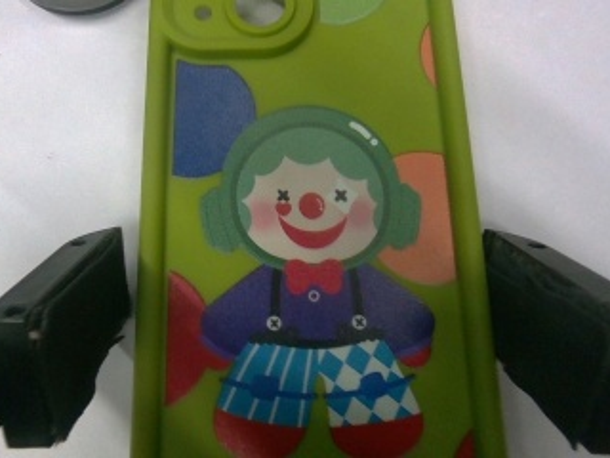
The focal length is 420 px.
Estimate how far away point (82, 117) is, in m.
0.109
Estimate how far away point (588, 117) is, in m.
0.108
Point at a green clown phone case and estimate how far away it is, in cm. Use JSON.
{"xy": [315, 352], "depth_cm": 8.7}
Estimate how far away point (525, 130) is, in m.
0.107
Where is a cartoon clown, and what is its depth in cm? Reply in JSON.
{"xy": [319, 319], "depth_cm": 8.8}
